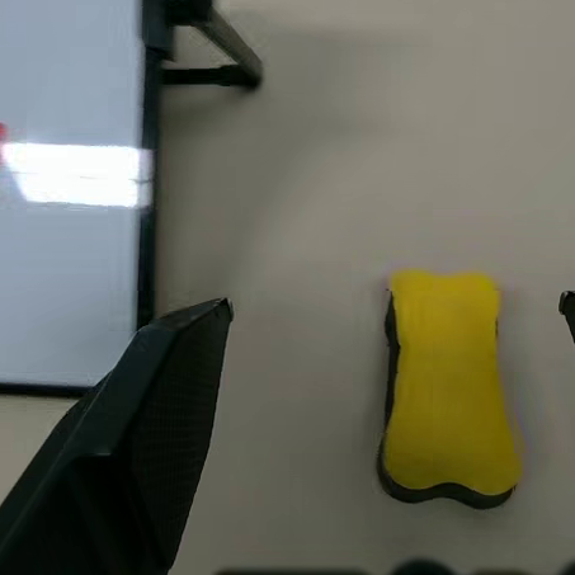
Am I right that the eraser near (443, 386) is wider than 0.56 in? yes
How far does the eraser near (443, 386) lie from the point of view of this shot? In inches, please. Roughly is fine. 6 in
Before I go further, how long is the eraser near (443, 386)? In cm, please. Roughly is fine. 7 cm
